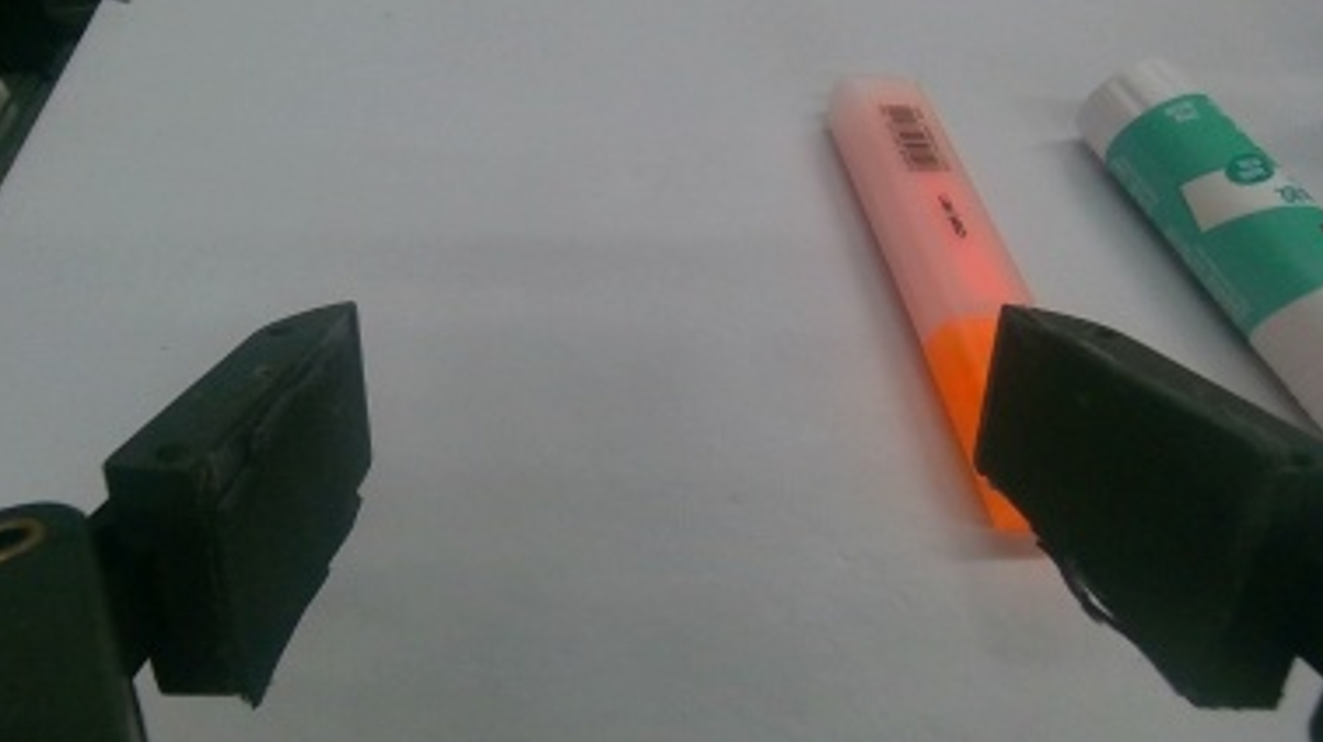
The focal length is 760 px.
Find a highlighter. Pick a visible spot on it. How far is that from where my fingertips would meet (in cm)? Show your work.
Where the fingertips would meet: at (663, 346), depth ≈ 11.2 cm
Highlighter: at (932, 274), depth ≈ 15.9 cm
Forward = object depth − fingertip depth = 15.9 − 11.2 = 4.7 cm
Right of the fingertips ≈ 6.1 cm
Down from the fingertips ≈ -1.4 cm
Total distance = √(forward² + right² + down²) = √(4.7² + 6.1² + (-1.4)²) = 7.8 cm
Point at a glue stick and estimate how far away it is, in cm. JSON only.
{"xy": [1223, 222], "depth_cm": 16.7}
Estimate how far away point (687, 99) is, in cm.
20.7
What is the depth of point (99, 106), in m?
0.19
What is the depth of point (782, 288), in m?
0.17
